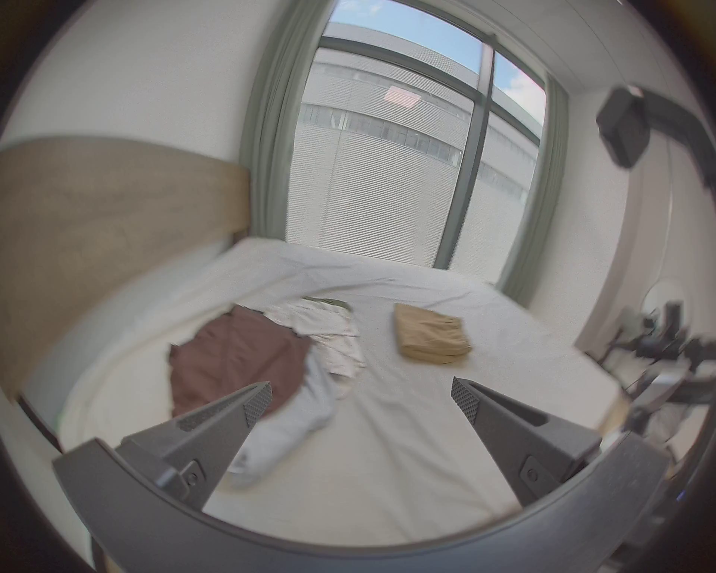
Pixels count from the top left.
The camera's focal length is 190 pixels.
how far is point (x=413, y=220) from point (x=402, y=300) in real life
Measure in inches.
37.7

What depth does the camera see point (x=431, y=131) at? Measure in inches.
48.1

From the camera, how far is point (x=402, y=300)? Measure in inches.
32.9

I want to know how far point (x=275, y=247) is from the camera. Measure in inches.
44.7

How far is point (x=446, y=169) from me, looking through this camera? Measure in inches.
54.0

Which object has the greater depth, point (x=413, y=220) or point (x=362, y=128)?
point (x=413, y=220)

